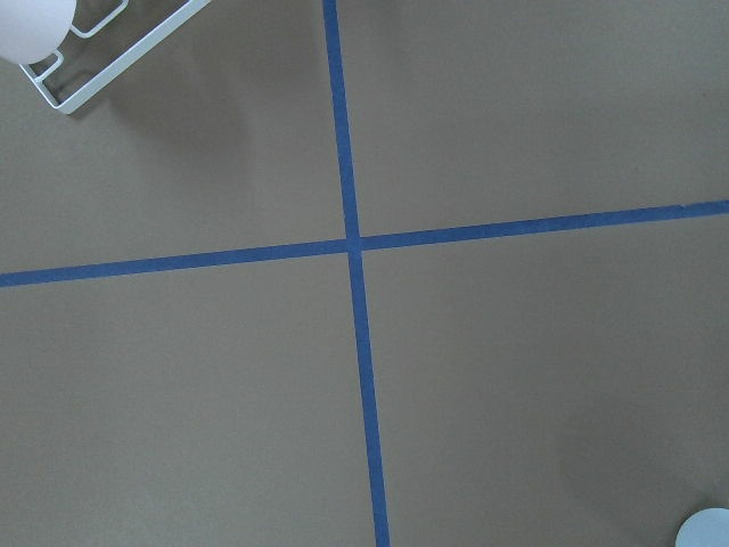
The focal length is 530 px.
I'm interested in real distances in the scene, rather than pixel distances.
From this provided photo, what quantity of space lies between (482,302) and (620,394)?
11.6 centimetres

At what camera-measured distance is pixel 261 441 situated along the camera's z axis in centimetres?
38.6

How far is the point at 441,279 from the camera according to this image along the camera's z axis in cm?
38.1

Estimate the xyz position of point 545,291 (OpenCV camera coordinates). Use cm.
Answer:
(12.8, 1.0, 37.7)

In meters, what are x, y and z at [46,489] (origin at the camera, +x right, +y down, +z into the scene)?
(-0.239, 0.160, 0.395)

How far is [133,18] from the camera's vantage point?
1.287ft

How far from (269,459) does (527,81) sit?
0.331 metres

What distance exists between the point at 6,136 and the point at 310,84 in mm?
234

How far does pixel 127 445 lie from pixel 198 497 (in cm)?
6.6

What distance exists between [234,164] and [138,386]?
0.179 m

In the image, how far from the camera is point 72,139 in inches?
15.60

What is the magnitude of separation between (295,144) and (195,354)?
0.562ft

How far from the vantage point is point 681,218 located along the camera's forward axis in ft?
1.222

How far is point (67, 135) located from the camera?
396 millimetres

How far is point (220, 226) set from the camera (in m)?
0.390

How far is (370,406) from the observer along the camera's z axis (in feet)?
1.255

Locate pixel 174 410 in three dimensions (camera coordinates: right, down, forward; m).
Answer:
(-0.140, 0.099, 0.390)

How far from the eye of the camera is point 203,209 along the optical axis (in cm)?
39.1
